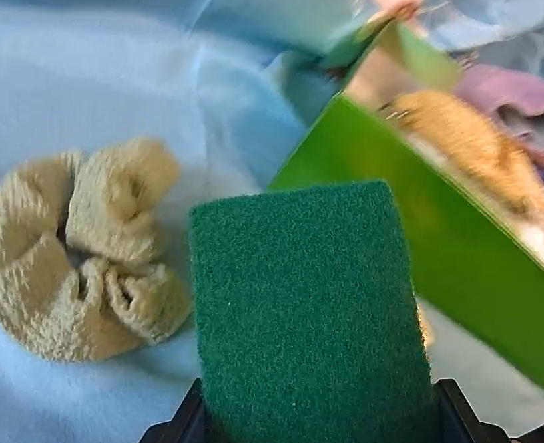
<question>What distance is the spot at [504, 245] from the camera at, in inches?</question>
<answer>Approximately 7.0 in</answer>
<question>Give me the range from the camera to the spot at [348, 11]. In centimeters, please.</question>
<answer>Approximately 28.0 cm</answer>
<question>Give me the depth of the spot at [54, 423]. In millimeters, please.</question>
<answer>Approximately 113 mm</answer>
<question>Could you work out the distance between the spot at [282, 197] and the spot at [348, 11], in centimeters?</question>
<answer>Approximately 23.1 cm</answer>
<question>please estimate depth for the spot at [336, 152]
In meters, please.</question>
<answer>Approximately 0.186 m</answer>
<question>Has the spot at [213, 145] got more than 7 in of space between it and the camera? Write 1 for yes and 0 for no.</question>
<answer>1</answer>
